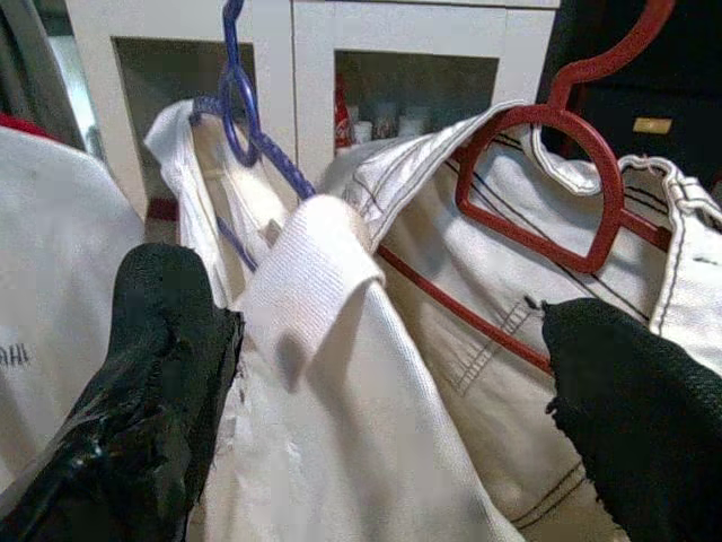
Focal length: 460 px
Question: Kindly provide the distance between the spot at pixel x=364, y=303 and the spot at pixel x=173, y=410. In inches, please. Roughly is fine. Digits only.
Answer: 3

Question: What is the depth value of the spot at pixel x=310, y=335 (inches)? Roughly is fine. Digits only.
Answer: 6

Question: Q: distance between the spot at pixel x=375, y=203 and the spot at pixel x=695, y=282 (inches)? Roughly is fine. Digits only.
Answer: 6

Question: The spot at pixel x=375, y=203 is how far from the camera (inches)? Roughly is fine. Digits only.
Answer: 9

